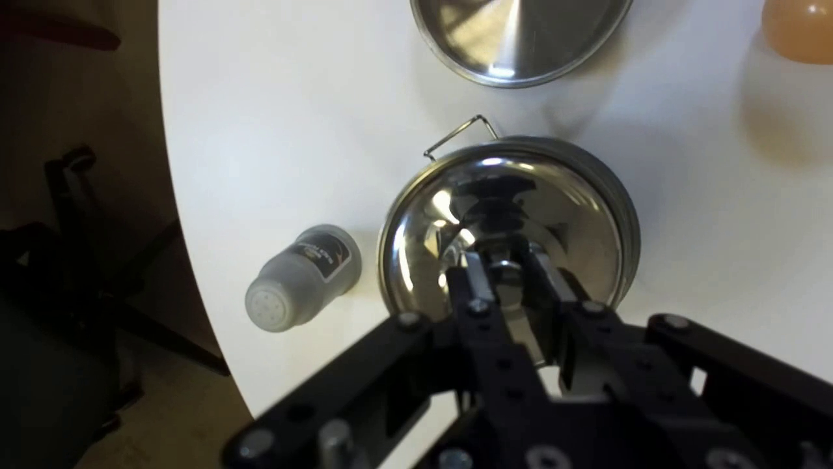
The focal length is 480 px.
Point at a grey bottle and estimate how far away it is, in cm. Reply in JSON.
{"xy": [310, 274], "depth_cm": 24.6}
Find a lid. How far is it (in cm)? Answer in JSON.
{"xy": [530, 180], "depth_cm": 16.7}
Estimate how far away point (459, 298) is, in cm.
14.2
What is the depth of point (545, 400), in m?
0.088
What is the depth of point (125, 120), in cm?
127.3
